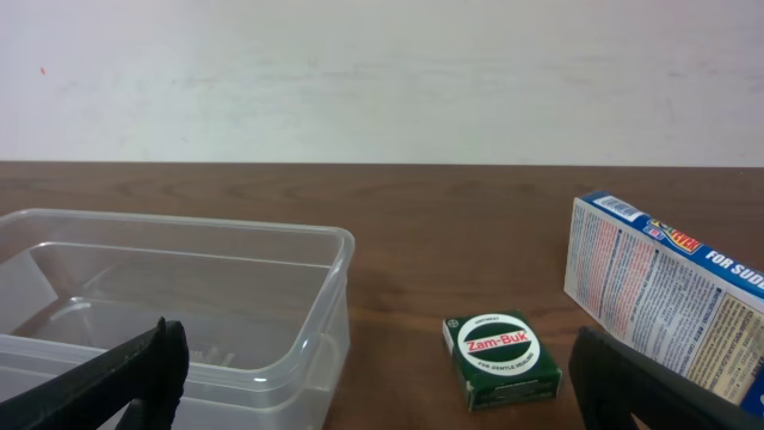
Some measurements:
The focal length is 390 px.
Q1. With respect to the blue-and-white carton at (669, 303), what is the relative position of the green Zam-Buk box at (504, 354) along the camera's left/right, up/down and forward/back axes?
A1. Left: 4.0 inches, down: 1.5 inches, forward: 0.7 inches

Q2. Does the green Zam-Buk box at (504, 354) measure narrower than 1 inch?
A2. No

